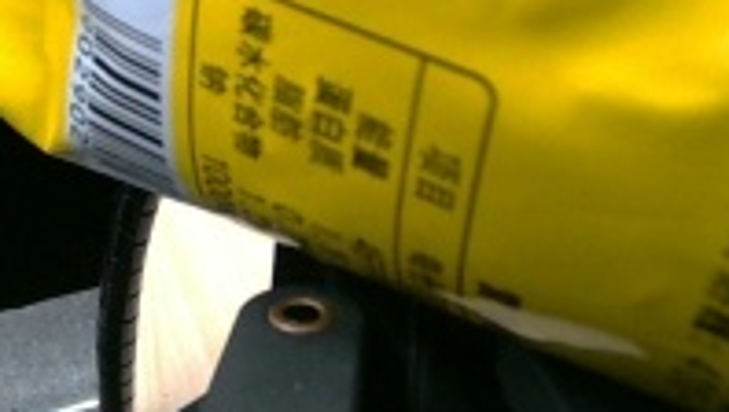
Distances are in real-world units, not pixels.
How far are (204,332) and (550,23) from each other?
0.947 feet

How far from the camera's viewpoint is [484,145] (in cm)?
5.6

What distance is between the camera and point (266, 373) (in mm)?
68

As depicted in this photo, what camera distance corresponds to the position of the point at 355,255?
7.0 cm

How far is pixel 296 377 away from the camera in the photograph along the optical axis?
68mm

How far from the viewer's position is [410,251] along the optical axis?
66mm

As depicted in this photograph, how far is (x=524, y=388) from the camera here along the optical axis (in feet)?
0.23

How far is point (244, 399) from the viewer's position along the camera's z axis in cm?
6.5

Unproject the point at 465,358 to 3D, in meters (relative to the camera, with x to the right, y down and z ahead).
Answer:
(0.010, 0.015, 0.084)

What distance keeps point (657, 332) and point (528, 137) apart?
0.02 metres

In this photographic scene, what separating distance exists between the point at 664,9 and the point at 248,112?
0.03 meters

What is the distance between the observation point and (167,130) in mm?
69

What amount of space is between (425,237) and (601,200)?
1.5 centimetres

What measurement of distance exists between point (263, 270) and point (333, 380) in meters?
0.29

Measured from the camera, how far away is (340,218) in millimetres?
67

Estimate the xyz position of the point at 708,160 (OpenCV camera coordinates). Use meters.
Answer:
(0.021, -0.003, 0.050)

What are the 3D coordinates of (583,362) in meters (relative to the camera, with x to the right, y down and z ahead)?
(0.017, 0.012, 0.067)
